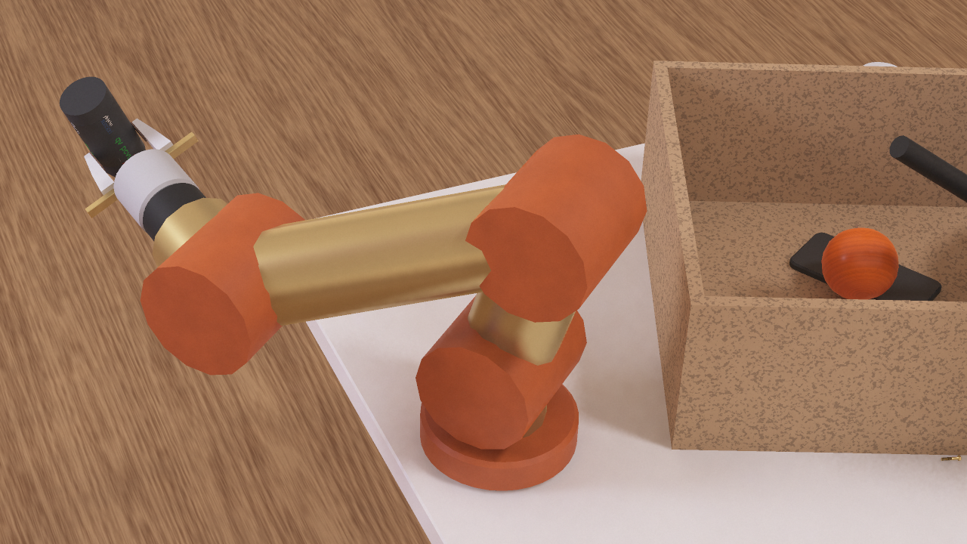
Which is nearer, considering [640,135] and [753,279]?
[753,279]

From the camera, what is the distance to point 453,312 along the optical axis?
1811 millimetres

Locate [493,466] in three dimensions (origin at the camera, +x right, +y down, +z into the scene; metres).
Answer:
(0.009, 0.170, 1.594)

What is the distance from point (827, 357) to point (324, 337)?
49.3cm

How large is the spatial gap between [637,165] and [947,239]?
0.345 meters

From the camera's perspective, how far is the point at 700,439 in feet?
5.437

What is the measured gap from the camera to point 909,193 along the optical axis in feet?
6.447

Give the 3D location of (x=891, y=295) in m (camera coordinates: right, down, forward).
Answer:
(0.411, 0.023, 1.838)

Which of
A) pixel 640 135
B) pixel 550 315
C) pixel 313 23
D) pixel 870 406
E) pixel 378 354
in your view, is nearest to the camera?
pixel 550 315

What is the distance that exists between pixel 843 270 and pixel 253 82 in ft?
5.816

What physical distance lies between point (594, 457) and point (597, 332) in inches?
6.98

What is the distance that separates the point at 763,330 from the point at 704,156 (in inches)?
15.57

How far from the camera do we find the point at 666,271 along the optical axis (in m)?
1.731

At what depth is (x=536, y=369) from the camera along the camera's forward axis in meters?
1.559

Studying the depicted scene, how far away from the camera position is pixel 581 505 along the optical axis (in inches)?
63.16

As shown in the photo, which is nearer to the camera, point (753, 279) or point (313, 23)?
point (753, 279)

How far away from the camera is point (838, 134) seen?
6.292 ft

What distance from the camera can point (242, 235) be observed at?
152.0 cm

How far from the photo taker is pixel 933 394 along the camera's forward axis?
162.5 cm

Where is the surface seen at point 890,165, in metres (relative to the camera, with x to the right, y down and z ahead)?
(0.434, -0.114, 1.942)

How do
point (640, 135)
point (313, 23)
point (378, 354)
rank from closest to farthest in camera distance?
point (378, 354) < point (640, 135) < point (313, 23)

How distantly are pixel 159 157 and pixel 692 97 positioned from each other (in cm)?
57.4
